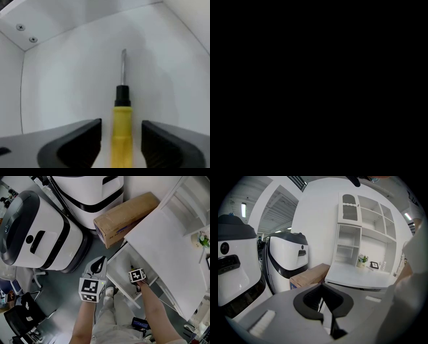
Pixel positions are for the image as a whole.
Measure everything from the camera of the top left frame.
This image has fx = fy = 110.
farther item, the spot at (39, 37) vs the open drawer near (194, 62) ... spot at (39, 37)
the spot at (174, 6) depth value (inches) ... 5.1
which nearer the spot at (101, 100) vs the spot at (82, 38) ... spot at (101, 100)
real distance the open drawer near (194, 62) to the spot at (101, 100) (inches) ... 5.1
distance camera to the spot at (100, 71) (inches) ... 5.5
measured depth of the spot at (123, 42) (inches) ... 5.6
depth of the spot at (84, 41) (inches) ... 6.3
